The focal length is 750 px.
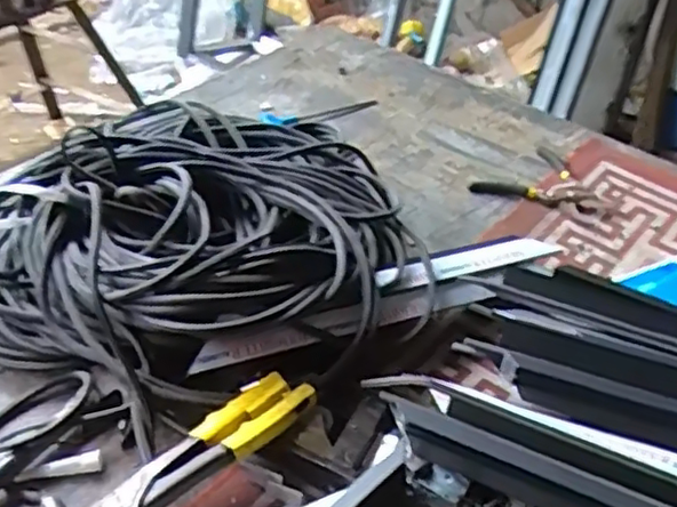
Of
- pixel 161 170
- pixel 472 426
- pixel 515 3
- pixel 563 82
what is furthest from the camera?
pixel 515 3

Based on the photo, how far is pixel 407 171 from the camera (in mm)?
1067

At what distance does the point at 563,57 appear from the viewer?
1.83 meters

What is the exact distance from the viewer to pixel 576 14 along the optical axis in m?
1.79

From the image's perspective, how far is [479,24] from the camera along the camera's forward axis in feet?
8.11

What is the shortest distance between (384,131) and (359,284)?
0.47m

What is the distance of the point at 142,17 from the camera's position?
8.344ft

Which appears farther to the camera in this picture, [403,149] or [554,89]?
[554,89]

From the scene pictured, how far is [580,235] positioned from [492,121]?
27.0 centimetres

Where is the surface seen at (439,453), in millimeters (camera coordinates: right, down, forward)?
(92, 183, 679)

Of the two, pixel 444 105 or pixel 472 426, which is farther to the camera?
pixel 444 105

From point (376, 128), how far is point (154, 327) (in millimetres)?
615

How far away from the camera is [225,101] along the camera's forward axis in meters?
1.20

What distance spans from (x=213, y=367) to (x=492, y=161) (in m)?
0.56

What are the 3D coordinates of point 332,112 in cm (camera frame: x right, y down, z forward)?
(-1.0, -21.9, 115.9)

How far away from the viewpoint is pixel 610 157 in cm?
109.9

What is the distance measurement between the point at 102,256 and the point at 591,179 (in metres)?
0.67

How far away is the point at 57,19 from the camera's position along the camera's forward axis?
203.5cm

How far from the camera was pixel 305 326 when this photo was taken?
2.384 ft

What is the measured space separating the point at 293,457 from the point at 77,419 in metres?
0.21

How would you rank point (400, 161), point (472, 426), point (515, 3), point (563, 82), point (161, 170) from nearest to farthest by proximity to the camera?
1. point (472, 426)
2. point (161, 170)
3. point (400, 161)
4. point (563, 82)
5. point (515, 3)

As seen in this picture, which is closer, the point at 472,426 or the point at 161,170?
the point at 472,426

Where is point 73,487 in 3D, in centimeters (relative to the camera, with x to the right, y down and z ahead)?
(-24.1, 21.3, 68.6)
